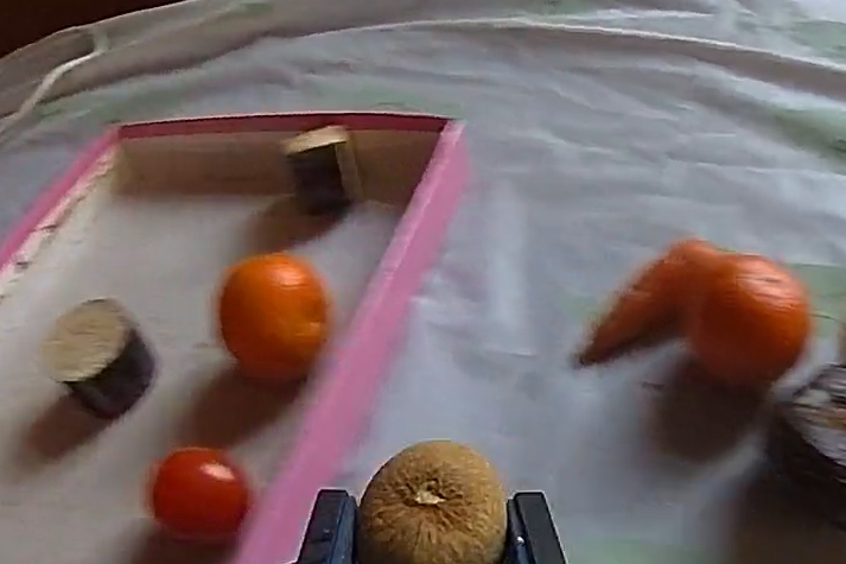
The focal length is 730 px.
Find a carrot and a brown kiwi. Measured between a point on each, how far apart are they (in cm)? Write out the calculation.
Carrot: at (641, 300), depth ≈ 21.8 cm
Brown kiwi: at (433, 544), depth ≈ 10.7 cm
Difference in the image plane ≈ 7.6 cm
Depth difference = 21.8 - 10.7 = 11.1 cm
Total distance = √(difference in the image plane² + depth difference²) = √(7.6² + 11.1²) = 13.5 cm
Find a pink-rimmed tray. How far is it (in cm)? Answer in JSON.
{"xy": [398, 300], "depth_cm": 23.5}
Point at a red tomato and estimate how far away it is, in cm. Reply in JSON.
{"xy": [198, 493], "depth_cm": 18.6}
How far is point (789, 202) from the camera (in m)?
0.245
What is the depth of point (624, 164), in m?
0.281
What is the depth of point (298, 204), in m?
0.303
